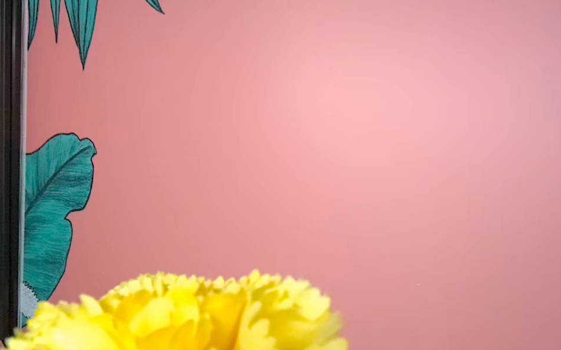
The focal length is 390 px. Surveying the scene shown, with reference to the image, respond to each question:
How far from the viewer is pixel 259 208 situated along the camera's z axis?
458 millimetres

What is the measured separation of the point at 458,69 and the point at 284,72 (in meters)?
0.154

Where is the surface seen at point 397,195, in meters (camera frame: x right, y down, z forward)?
(0.106, 0.022, 0.421)

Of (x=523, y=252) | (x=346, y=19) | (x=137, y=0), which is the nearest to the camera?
(x=523, y=252)

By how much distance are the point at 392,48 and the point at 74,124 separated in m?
0.411

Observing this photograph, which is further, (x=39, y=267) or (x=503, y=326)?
(x=39, y=267)

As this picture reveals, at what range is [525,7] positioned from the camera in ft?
1.312

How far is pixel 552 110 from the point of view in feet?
1.289

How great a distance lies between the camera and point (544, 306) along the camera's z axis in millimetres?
388

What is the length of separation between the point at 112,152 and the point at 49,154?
12.4 centimetres

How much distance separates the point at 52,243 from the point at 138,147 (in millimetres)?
219

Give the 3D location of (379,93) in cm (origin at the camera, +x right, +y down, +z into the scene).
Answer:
(8.7, -6.8, 42.7)

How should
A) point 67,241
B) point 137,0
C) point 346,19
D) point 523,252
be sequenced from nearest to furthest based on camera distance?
point 523,252 → point 346,19 → point 137,0 → point 67,241

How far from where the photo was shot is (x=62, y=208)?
54.3 centimetres

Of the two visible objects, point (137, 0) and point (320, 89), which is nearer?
point (320, 89)

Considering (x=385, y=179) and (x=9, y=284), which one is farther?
(x=9, y=284)

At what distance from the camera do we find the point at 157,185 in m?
0.497

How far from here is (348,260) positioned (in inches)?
16.98

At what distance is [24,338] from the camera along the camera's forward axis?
0.264 ft

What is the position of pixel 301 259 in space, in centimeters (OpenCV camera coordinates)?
(2.1, 8.8, 44.4)

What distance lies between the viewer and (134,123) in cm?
50.6

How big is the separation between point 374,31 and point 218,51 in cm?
16.2

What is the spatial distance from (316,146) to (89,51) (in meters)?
0.336
